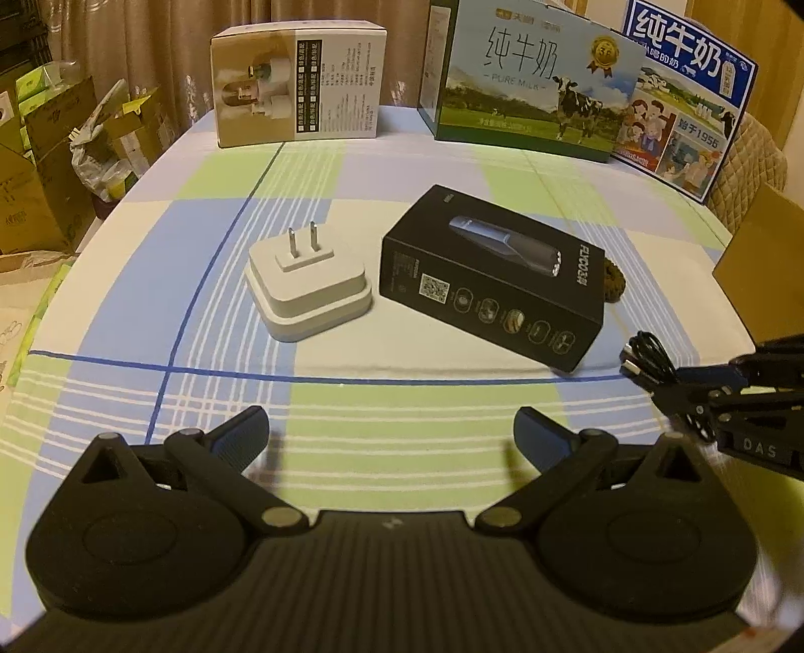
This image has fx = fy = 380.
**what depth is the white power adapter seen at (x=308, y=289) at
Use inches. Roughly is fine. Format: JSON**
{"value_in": 7}

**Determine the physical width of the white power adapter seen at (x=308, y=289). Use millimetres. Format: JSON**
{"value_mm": 61}

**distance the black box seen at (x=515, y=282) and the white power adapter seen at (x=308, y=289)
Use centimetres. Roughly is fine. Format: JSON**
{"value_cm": 11}

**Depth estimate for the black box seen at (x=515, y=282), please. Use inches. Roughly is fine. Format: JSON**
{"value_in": 7}

